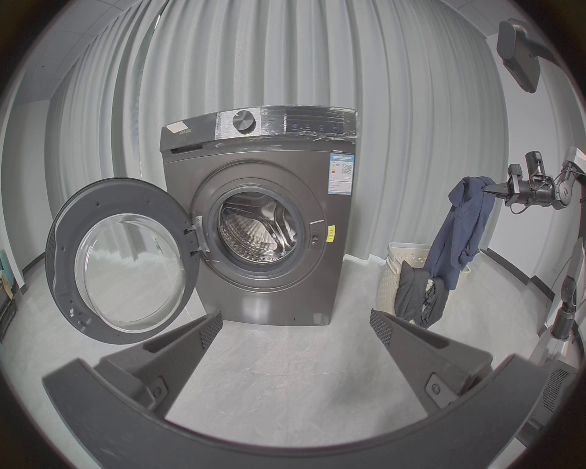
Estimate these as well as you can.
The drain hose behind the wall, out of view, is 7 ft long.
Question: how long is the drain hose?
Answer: 7 ft

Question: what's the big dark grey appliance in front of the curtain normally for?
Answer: It's a washing machine, used for washing clothes.

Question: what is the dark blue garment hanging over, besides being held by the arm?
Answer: The light-coloured laundry basket

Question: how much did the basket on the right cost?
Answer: Can't tell from the photo

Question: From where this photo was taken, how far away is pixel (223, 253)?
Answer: The camera is 54.2 cm from pixel (223, 253).

